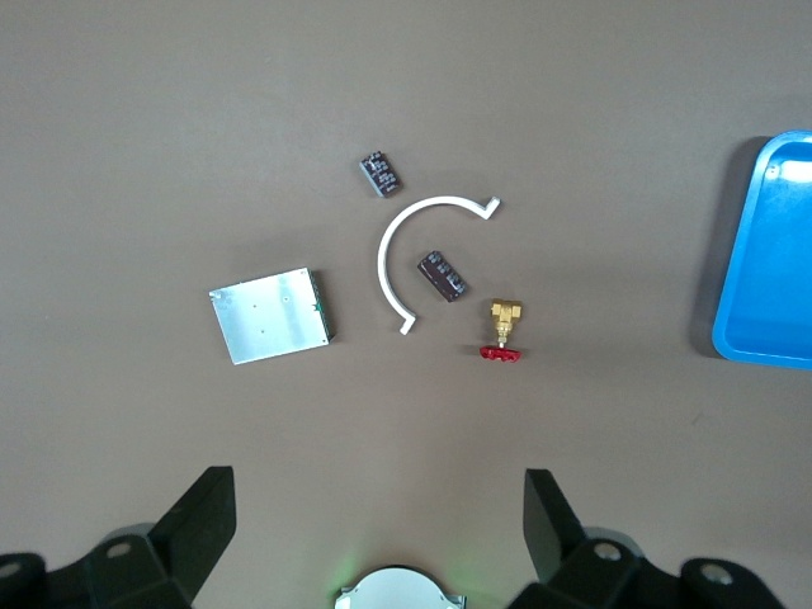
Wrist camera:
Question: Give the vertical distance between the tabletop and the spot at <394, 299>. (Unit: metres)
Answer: 0.021 metres.

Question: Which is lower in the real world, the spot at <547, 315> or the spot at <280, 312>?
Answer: The spot at <547, 315>.

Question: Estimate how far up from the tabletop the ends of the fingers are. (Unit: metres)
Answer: 0.469 metres.

